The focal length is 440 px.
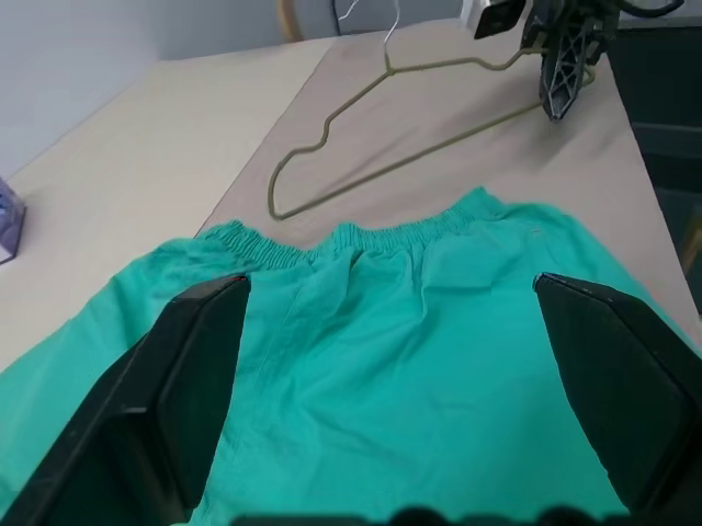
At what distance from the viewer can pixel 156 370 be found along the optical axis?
0.209 feet

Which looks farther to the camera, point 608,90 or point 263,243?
point 608,90

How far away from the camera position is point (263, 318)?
277mm

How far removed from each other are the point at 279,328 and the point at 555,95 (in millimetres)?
279

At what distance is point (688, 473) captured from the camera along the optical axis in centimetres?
6.0

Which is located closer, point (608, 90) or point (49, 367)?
point (49, 367)

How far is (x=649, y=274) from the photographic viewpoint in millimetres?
256

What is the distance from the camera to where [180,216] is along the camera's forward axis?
1.406 ft

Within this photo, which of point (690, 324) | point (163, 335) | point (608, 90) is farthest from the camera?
point (608, 90)

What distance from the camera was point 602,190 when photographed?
318 millimetres

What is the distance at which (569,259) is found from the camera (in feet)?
0.89

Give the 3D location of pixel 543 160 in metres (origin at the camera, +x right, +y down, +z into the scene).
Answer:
(0.165, -0.089, 0.358)

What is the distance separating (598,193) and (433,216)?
0.12m

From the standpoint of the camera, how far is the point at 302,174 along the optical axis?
42.7cm

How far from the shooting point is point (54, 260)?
43.1 cm

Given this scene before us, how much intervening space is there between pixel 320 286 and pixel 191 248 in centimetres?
12.1

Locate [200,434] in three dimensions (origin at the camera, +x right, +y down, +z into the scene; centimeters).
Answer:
(-2.5, 2.9, 7.3)

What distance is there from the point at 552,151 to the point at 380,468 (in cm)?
29.6

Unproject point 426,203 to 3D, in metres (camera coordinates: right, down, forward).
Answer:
(0.064, -0.051, 0.354)

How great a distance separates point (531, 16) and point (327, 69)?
34.8cm

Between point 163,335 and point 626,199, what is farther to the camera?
point 626,199

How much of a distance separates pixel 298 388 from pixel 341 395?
0.086 feet

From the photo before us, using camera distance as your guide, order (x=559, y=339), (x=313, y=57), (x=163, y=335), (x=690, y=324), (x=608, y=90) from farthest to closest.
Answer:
(x=313, y=57) > (x=608, y=90) > (x=690, y=324) > (x=559, y=339) > (x=163, y=335)
